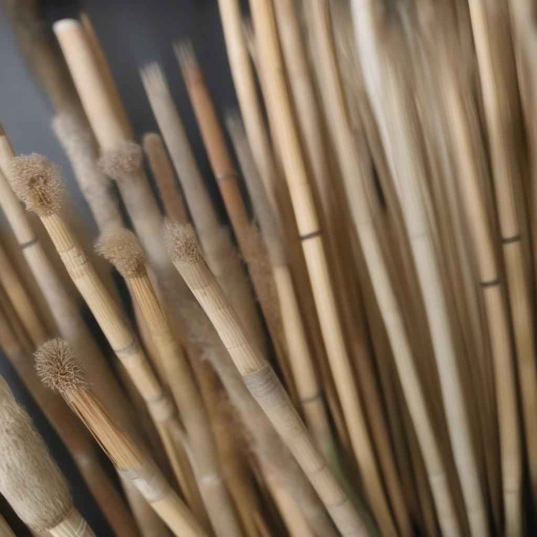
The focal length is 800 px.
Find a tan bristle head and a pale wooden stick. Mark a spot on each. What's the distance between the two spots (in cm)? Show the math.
Tan bristle head: pixel (37, 183), depth ≈ 26.3 cm
Pale wooden stick: pixel (104, 308), depth ≈ 28.5 cm
Difference across the image ≈ 4.5 cm
Depth difference = 28.5 − 26.3 = 2.2 cm
Total distance = √(difference across the image² + depth difference²) = √(4.5² + 2.2²) = 5.0 cm
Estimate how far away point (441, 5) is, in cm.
31.1
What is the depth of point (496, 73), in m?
0.309
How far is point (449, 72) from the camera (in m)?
0.309
